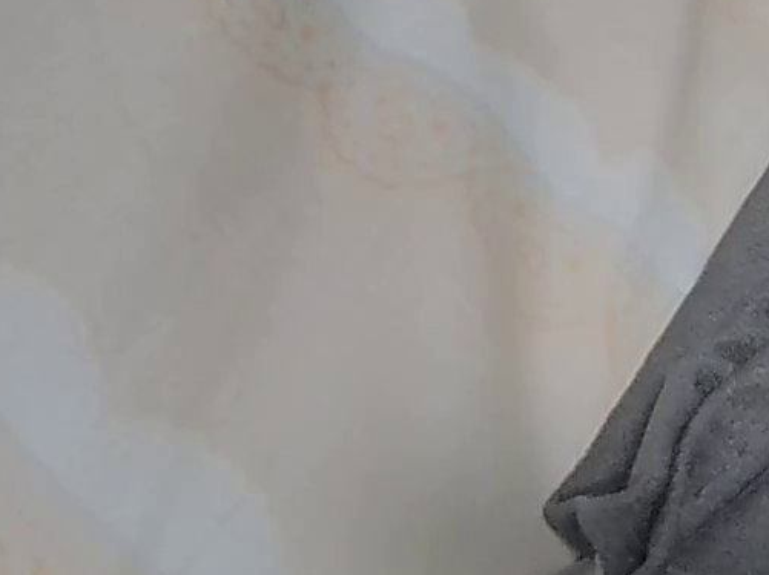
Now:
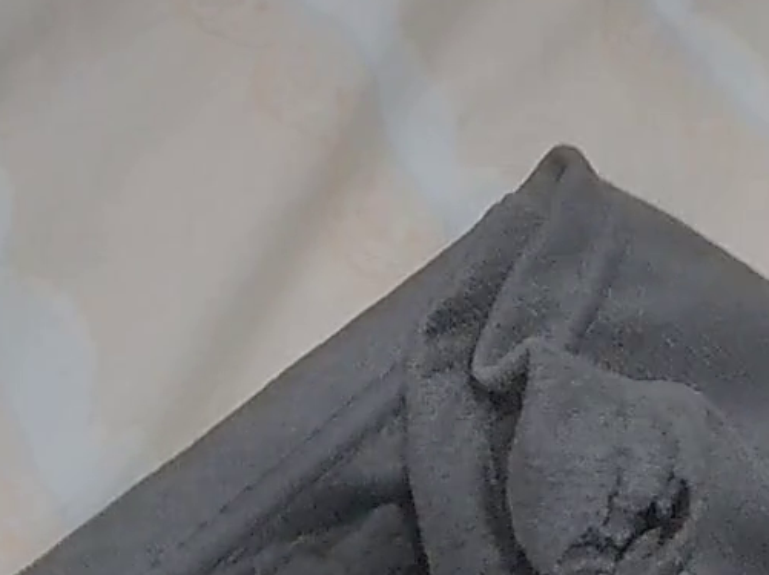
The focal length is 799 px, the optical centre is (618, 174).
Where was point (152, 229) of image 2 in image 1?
[583, 8]
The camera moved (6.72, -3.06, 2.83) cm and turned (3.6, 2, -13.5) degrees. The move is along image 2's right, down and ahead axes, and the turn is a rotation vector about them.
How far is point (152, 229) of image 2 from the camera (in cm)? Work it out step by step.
Match in image 1: (583, 8)
Lens distortion: too large to triangulate
Depth: about 11.4 cm
